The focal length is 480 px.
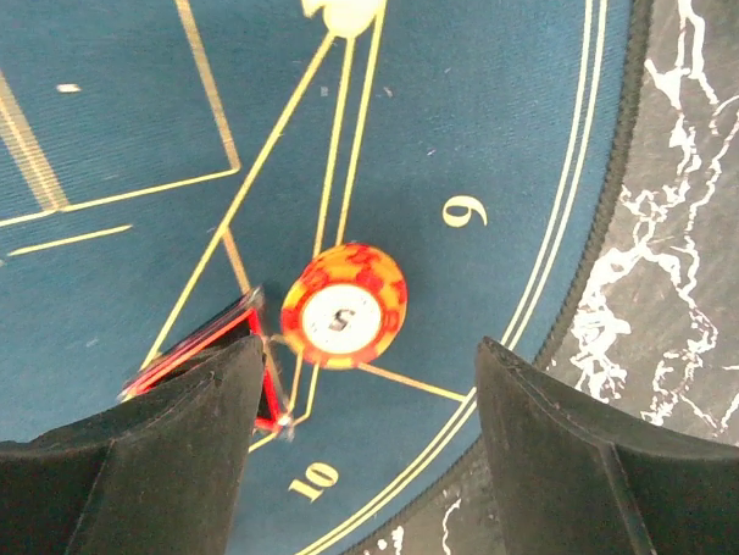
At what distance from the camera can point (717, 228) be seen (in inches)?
7.48

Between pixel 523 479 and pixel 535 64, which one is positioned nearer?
pixel 523 479

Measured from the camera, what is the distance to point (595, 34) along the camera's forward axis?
0.148m

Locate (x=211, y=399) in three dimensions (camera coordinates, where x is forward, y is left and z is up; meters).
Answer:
(0.103, 0.034, -0.027)

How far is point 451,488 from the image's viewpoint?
0.799 feet

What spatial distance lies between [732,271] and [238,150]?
205 millimetres

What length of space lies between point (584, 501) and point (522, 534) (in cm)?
3.6

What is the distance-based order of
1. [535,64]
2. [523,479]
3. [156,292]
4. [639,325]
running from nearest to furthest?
[523,479] < [535,64] < [156,292] < [639,325]

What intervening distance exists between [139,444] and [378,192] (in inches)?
4.49

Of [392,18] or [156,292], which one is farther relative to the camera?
[156,292]

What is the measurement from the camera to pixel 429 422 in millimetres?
215

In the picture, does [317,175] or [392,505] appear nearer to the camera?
[317,175]

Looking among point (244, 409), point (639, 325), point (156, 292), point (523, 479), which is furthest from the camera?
point (639, 325)

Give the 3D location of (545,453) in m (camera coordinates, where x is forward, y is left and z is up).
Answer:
(0.088, -0.033, -0.033)

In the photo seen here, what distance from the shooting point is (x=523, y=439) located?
0.101m

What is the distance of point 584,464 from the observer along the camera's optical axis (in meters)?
0.072

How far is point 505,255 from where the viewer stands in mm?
180

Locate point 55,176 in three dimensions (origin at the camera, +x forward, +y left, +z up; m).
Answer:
(0.153, 0.101, 0.032)

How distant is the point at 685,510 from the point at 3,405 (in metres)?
0.230

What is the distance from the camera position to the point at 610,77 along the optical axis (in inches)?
6.08

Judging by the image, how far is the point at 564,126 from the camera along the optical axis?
0.160 meters

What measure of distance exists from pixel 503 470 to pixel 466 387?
0.091 metres

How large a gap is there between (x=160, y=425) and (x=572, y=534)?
7.1 cm
